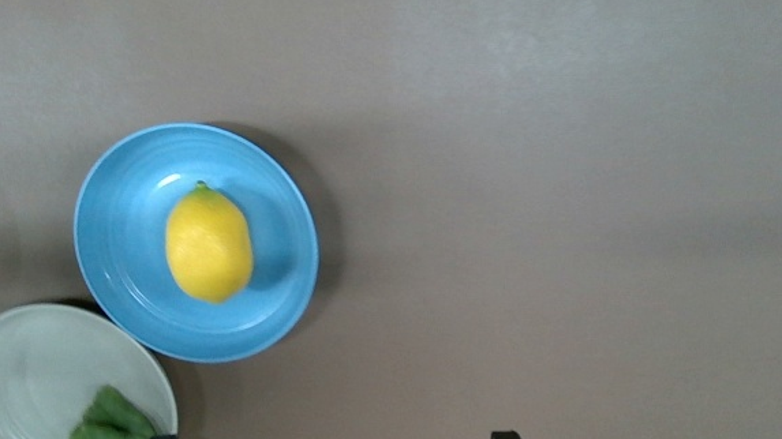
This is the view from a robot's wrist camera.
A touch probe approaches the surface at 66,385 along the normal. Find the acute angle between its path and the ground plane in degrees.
Around 89°.
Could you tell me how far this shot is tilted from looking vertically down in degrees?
Around 13°.
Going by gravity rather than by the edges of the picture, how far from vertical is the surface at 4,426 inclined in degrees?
Around 59°.
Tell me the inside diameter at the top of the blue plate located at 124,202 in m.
Around 0.183 metres.
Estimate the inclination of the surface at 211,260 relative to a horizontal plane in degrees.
Around 14°.
